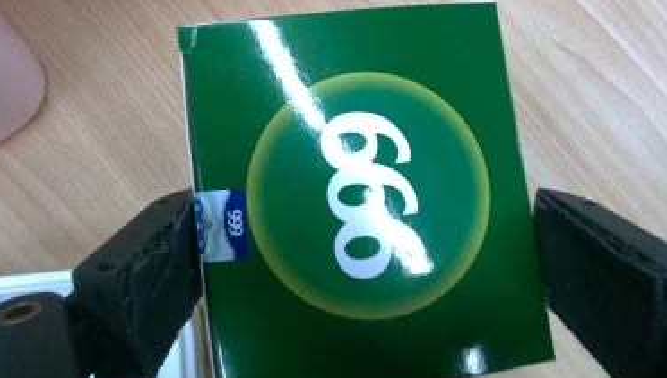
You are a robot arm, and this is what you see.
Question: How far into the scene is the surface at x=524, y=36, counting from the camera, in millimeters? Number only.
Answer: 172

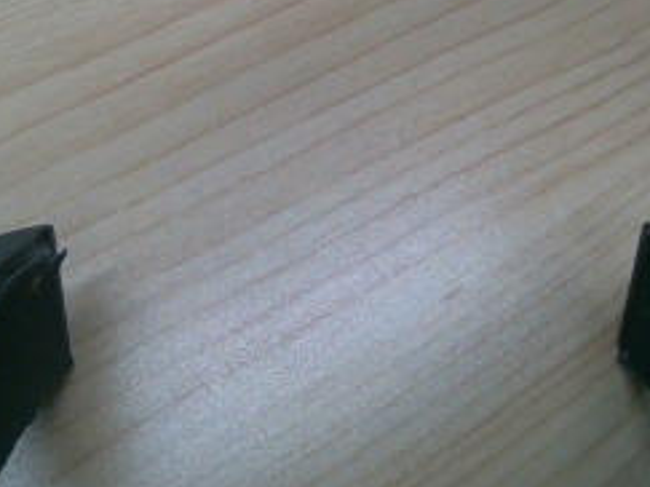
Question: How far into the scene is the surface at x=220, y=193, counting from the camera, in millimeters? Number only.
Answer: 114

